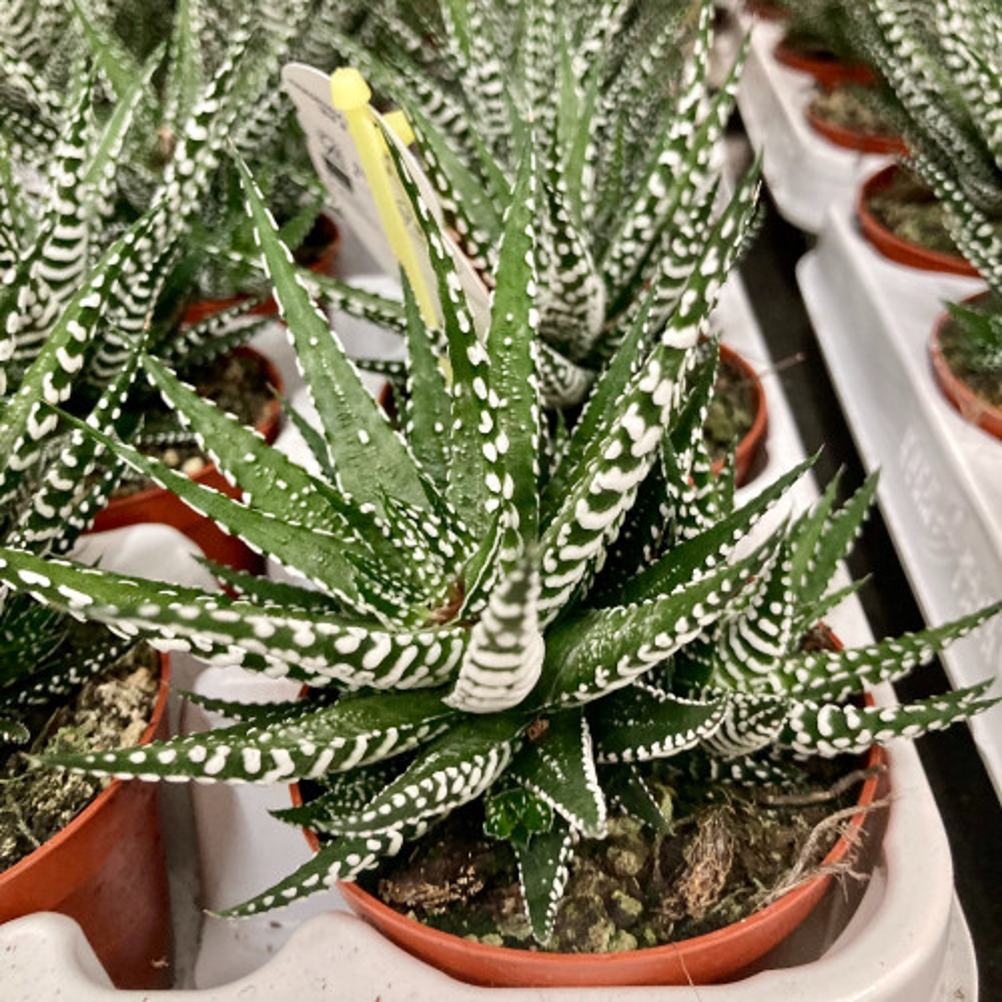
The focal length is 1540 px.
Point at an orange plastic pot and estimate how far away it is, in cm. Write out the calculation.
Location: (632, 962)
Edges: (383, 934), (824, 894)
Size in the image = √((824 - 383)² + (934 - 894)²) = 443 px
Actual size ≈ 6.8 cm
Depth = focal length · actual size / size in the image = 1540 · 6.8 / 443 = 23.6 cm
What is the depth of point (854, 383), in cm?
41.6
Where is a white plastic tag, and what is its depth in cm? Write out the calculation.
Location: (359, 193)
Edges: (283, 71), (485, 335)
Size in the image = √((485 - 283)² + (335 - 71)²) = 332 px
Actual size ≈ 6.4 cm
Depth = focal length · actual size / size in the image = 1540 · 6.4 / 332 = 29.7 cm
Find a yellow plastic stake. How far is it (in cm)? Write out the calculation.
Location: (379, 177)
Edges: (341, 69), (431, 323)
Size in the image = √((431 - 341)² + (323 - 69)²) = 269 px
Actual size ≈ 4.6 cm
Depth = focal length · actual size / size in the image = 1540 · 4.6 / 269 = 26.3 cm
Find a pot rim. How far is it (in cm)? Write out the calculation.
Location: (646, 950)
Edges: (381, 922), (842, 858)
Size in the image = √((842 - 381)² + (922 - 858)²) = 465 px
Actual size ≈ 7.2 cm
Depth = focal length · actual size / size in the image = 1540 · 7.2 / 465 = 23.8 cm
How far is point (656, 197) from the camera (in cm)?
29.8
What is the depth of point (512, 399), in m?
0.24
